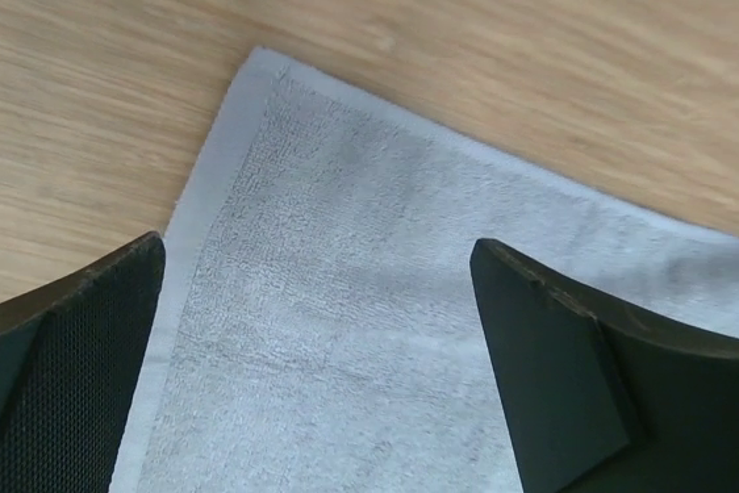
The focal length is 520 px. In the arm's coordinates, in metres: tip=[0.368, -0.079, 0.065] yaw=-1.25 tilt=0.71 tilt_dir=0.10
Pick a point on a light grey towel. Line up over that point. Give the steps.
Light grey towel: pixel (316, 368)
Where the gripper would land: (298, 208)
Error right in the image ~ 0.007 m
Error up in the image ~ -0.070 m
Image right, in the arm's axes = (cos(yaw), sin(yaw)) = (cos(-1.25), sin(-1.25)) = (0.315, -0.949)
Image up, in the arm's axes = (-sin(yaw), cos(yaw)) = (0.949, 0.315)
Move = error right * image right + error up * image up = 0.007 * (0.315, -0.949) + (-0.070) * (0.949, 0.315) = (-0.064, -0.029) m
New position = tip + move = (0.368, -0.079) + (-0.064, -0.029) = (0.304, -0.108) m
Length of the move = sqrt((-0.064)**2 + (-0.029)**2) = 0.070 m
Lined up already (within 0.02 m)? 0.070 >= 0.02, so no
